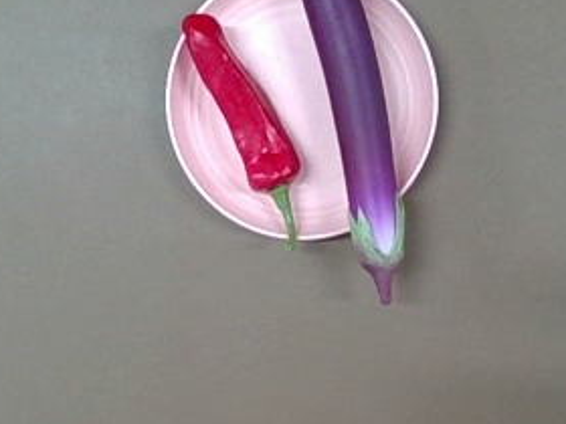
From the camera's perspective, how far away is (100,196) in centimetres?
62.6

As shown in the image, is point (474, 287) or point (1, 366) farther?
point (1, 366)

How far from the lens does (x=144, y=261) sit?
2.052 ft

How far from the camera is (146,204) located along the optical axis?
62.3 cm

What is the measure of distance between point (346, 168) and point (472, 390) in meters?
0.208

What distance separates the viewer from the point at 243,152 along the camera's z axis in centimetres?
57.1

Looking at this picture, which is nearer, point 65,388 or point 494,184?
point 494,184

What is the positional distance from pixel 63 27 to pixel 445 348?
384mm

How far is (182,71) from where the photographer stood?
59.4 centimetres

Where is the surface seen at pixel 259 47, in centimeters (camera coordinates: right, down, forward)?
(-1.7, -12.2, 60.3)

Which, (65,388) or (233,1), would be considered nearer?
(233,1)

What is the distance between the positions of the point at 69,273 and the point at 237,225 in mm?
140

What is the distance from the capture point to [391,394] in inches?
24.05

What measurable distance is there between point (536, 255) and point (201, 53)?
0.292 metres

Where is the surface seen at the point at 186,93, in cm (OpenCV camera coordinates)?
(-7.0, -8.6, 59.9)

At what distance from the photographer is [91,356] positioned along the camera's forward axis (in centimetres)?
63.4

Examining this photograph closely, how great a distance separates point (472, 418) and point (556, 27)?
12.10 inches

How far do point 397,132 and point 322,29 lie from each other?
0.095m

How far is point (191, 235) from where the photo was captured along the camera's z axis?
0.621 meters

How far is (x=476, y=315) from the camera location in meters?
0.601

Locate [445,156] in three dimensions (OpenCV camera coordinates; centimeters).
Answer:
(12.4, -4.2, 59.8)
